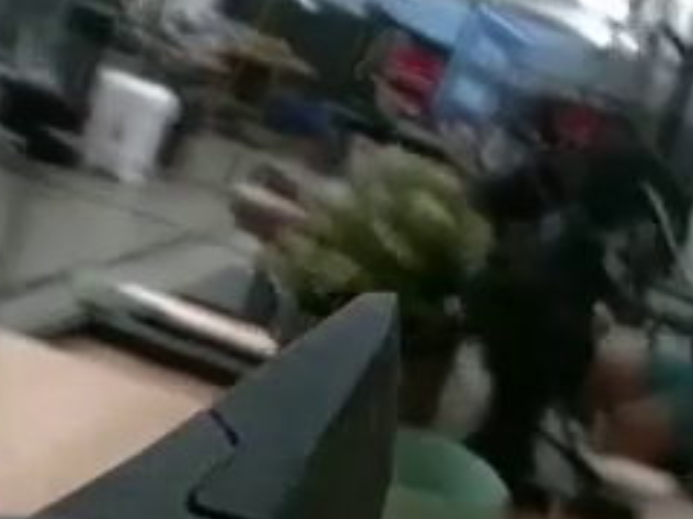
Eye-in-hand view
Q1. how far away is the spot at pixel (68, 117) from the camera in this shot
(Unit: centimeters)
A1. 505.3

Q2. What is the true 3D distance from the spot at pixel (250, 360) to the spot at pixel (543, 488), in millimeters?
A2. 268

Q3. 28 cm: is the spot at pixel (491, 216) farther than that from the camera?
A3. yes

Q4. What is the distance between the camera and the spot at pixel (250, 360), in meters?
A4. 0.833

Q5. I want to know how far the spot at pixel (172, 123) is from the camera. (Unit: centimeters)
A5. 505.0

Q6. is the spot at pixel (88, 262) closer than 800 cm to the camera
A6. yes

